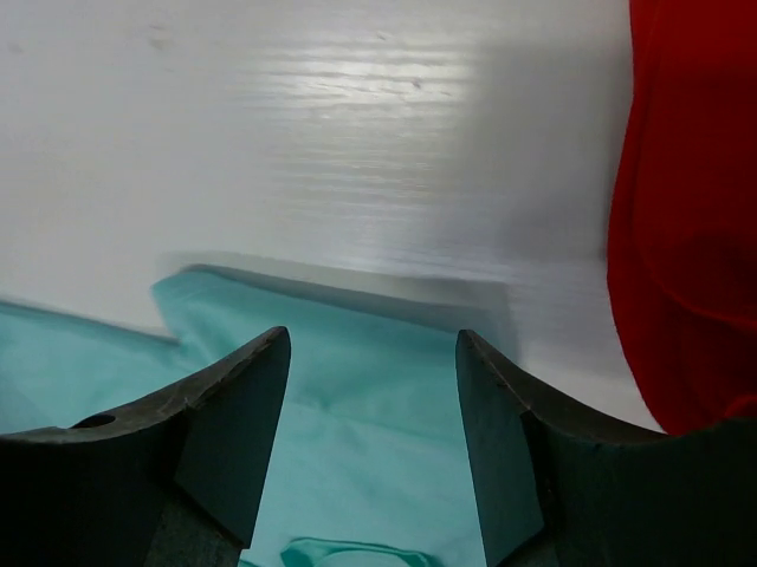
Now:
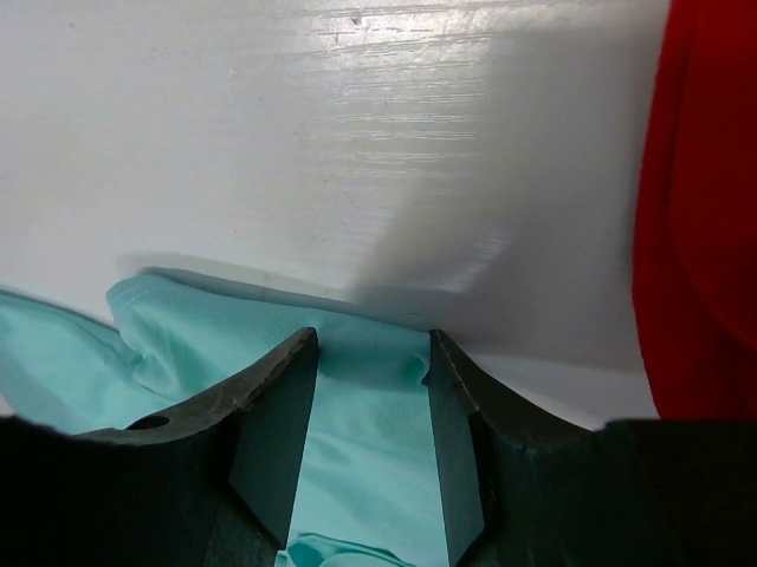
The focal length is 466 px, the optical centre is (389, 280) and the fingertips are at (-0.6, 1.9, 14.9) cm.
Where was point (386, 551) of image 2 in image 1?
[382, 544]
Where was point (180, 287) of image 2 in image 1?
[231, 284]
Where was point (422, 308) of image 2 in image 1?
[434, 304]
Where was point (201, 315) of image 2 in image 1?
[250, 311]
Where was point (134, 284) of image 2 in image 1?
[181, 281]
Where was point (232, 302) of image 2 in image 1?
[282, 300]
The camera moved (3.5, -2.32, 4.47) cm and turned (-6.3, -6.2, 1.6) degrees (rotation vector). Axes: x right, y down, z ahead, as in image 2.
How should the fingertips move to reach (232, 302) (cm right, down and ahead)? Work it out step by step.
Same point in image 1: (282, 300)
Lens distortion: small
Without the rotation = (282, 300) rotated by (6.3, 6.2, -1.6) degrees = (334, 251)
Shift in x = 334 − 232 = 102 px
Pixels from centre = 334 − 389 = -55 px
Depth = (focal length × move right − pixels from centre × move ahead) ÷ shift = (466 × 3.5 − (-55) × 4.47) ÷ 102 = (1631 − (-245.85)) ÷ 102 = 1876.85 ÷ 102 = 18.4 cm
Right of the camera = (x − centre x) × depth ÷ focal length = (232 − 389) × 18.4 ÷ 466 = -6.2 cm
Down from the camera = (y − centre y) × depth ÷ focal length = (302 − 280) × 18.4 ÷ 466 = 0.9 cm
From the fingertips = (right, down, depth) − fingertips = (-6.2, 0.9, 18.4) − (-0.6, 1.9, 14.9) = (-5.6, -1.0, 3.5) cm
Would closing now pinch that exact spot? no
